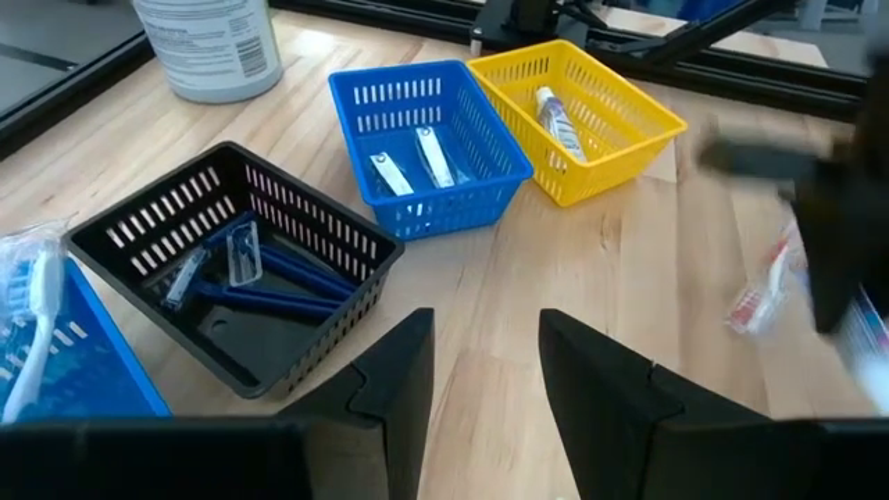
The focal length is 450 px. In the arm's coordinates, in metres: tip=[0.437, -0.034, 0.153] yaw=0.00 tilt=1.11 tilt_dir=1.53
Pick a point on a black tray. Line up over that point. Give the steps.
Black tray: at (260, 349)
Going straight down, the gripper lands: below the image
Error right in the image ≈ -0.109 m
Error up in the image ≈ 0.079 m
Image right, in the arm's axes = (cos(yaw), sin(yaw)) = (cos(0.00), sin(0.00)) = (1.000, 0.000)
Image up, in the arm's axes = (-sin(yaw), cos(yaw)) = (0.000, 1.000)
Move = error right × image right + error up × image up = -0.109 × (1.000, 0.000) + 0.079 × (0.000, 1.000) = (-0.109, 0.079) m
Target = tip + move = (0.437, -0.034) + (-0.109, 0.079) = (0.328, 0.045) m
Length of the move = √((-0.109)² + 0.079²) = 0.135 m
Lined up already (within 0.02 m)? 0.135 ≥ 0.02, so no
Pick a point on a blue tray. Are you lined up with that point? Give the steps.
Blue tray: at (97, 384)
Going straight down, the gripper lands: below the image
Error right in the image ≈ -0.178 m
Error up in the image ≈ 0.046 m
Image right, in the arm's axes = (cos(yaw), sin(yaw)) = (cos(0.00), sin(0.00)) = (1.000, 0.000)
Image up, in the arm's axes = (-sin(yaw), cos(yaw)) = (0.000, 1.000)
Move = error right × image right + error up × image up = -0.178 × (1.000, 0.000) + 0.046 × (0.000, 1.000) = (-0.178, 0.046) m
Target = tip + move = (0.437, -0.034) + (-0.178, 0.046) = (0.259, 0.012) m
Length of the move = √((-0.178)² + 0.046²) = 0.184 m
Lined up (within 0.02 m)? 0.184 ≥ 0.02, so no
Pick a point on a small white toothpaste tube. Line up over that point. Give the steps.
Small white toothpaste tube: at (553, 118)
Going straight down, the gripper lands: below the image
Error right in the image ≈ 0.090 m
Error up in the image ≈ 0.295 m
Image right, in the arm's axes = (cos(yaw), sin(yaw)) = (cos(0.00), sin(0.00)) = (1.000, 0.000)
Image up, in the arm's axes = (-sin(yaw), cos(yaw)) = (0.000, 1.000)
Move = error right × image right + error up × image up = 0.090 × (1.000, 0.000) + 0.295 × (0.000, 1.000) = (0.090, 0.295) m
Target = tip + move = (0.437, -0.034) + (0.090, 0.295) = (0.527, 0.261) m
Length of the move = √(0.090² + 0.295²) = 0.308 m
Lined up already (within 0.02 m)? 0.308 ≥ 0.02, so no
